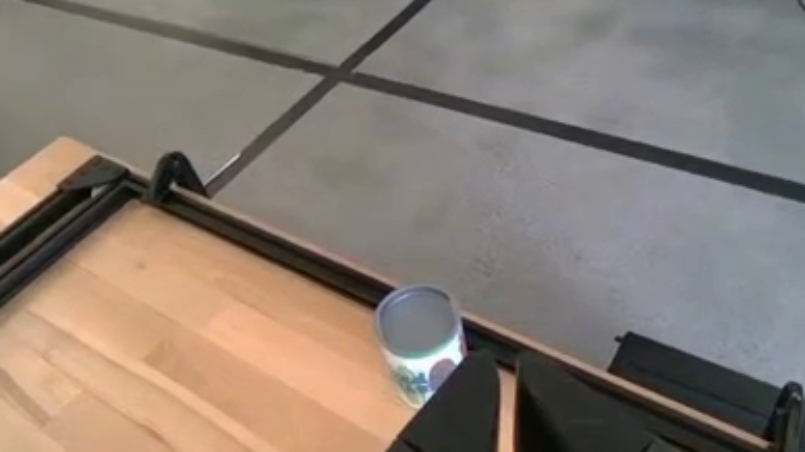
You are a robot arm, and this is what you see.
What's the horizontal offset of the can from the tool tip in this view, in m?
0.026 meters to the left
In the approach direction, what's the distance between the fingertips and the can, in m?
~0.359 meters
